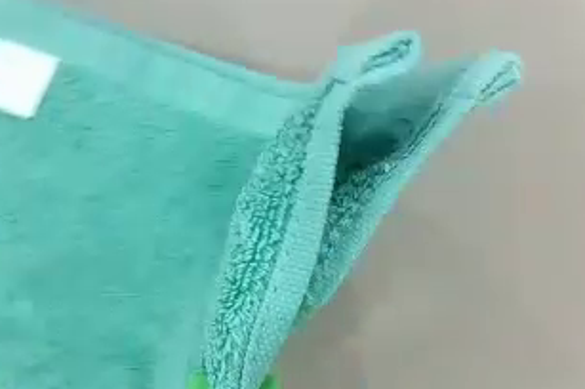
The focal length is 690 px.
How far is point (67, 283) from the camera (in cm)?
30.0
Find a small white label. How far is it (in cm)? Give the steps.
Location: (10, 75)
Endpoints: (0, 112), (24, 45)
Size in pixels = sqrt((24 - 0)^2 + (112 - 45)^2) = 71 px
Physical size ≈ 3.2 cm
Depth = focal length * physical size / size in pixels = 690 * 3.2 / 71 = 31.1 cm
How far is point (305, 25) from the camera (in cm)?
30.5
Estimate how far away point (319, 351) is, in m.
0.31
